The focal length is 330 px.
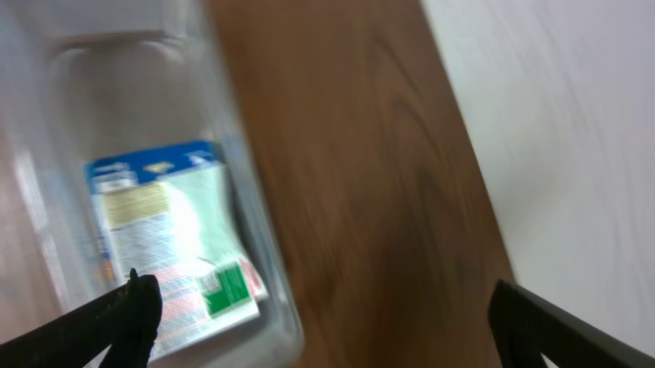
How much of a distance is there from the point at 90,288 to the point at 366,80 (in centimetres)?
36.3

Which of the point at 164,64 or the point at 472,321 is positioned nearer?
the point at 164,64

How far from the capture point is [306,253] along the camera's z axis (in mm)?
359

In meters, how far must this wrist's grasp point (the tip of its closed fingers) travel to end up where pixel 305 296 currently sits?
0.272

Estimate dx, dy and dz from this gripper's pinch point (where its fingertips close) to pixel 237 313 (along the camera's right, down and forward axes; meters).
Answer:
(-0.075, 0.078, 0.192)

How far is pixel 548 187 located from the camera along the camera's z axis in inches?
15.18

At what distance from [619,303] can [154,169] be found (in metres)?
0.497

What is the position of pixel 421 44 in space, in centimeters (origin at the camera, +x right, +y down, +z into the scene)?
(13.4, -19.2, 45.9)

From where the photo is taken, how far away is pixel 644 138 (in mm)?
296

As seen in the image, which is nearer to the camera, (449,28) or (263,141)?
(263,141)

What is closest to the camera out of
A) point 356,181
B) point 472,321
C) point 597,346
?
point 597,346

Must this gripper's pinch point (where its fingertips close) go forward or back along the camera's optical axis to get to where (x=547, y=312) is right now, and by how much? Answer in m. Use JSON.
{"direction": "back", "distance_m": 0.022}

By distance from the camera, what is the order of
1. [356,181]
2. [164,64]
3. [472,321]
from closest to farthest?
1. [164,64]
2. [356,181]
3. [472,321]

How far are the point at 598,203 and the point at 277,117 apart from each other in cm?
35.2

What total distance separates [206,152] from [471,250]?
0.359 metres

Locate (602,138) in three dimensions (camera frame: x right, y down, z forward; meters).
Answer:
(0.273, -0.043, 0.323)

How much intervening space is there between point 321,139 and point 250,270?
0.551 feet

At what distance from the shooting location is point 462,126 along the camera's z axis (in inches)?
18.46

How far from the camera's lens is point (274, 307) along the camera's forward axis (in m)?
0.338

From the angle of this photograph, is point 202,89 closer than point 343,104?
Yes

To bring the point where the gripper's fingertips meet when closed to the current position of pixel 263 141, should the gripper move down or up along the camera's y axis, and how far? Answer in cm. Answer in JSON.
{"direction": "up", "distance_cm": 7.9}

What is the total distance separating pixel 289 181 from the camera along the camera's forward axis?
36.2 centimetres

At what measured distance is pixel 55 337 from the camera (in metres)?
0.061

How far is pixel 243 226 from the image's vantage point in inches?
13.25

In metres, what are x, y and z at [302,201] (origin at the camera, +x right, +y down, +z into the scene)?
(-0.024, 0.021, 0.364)

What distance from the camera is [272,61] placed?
37.4cm

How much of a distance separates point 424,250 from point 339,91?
22.5 centimetres
